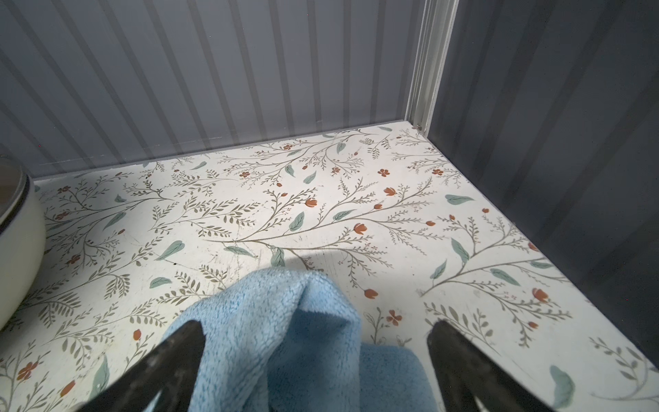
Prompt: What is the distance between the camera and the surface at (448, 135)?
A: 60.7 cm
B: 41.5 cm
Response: B

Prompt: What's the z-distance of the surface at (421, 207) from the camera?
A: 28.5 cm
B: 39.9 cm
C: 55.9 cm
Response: A

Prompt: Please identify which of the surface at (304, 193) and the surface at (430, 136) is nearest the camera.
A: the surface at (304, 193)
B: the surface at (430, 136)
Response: A

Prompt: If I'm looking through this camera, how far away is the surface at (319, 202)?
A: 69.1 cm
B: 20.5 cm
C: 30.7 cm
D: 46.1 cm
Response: C

